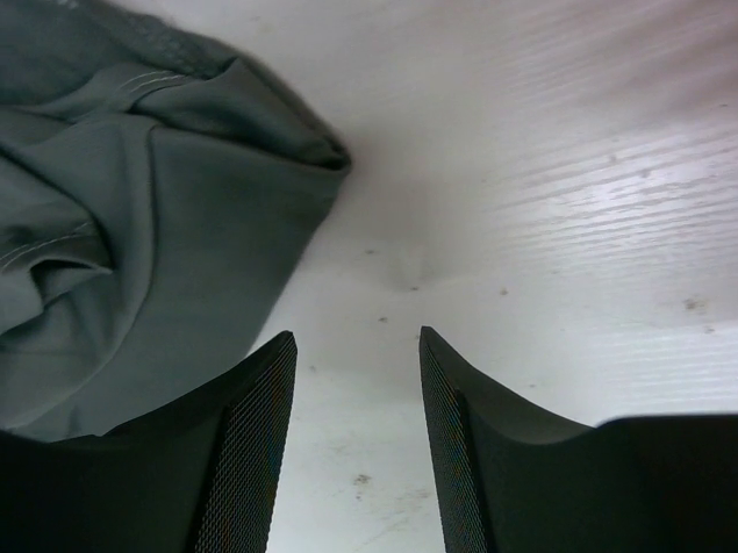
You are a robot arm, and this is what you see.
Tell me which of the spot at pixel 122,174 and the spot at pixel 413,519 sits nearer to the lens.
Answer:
spot at pixel 122,174
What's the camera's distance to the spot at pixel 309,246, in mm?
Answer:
162
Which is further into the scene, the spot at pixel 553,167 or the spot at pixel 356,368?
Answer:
spot at pixel 356,368
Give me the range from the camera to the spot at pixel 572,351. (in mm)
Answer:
166
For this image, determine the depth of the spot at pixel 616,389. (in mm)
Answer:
173
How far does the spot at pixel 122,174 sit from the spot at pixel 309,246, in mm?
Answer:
63
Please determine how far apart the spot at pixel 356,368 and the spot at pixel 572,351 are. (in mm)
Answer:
85
